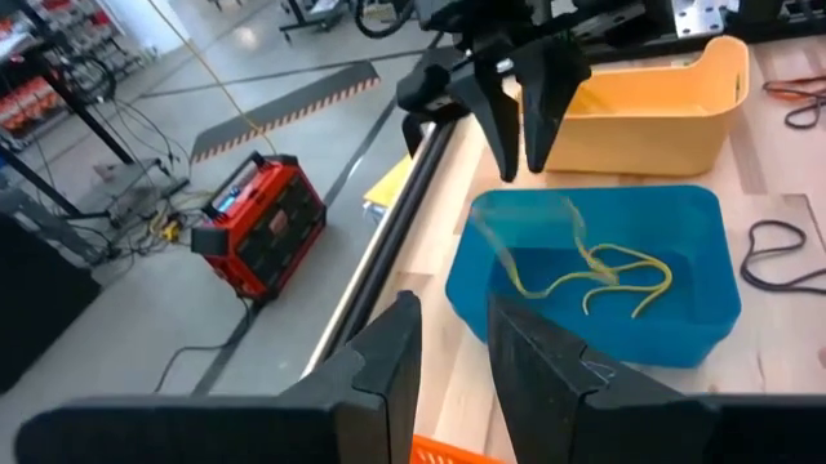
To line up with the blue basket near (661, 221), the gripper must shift right.
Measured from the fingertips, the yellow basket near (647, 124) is 34 cm away.
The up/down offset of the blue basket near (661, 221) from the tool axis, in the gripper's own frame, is 5 cm down.
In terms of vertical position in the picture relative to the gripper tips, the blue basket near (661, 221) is further up.
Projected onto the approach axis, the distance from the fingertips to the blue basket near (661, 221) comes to 23 cm.
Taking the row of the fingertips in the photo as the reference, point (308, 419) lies below it.
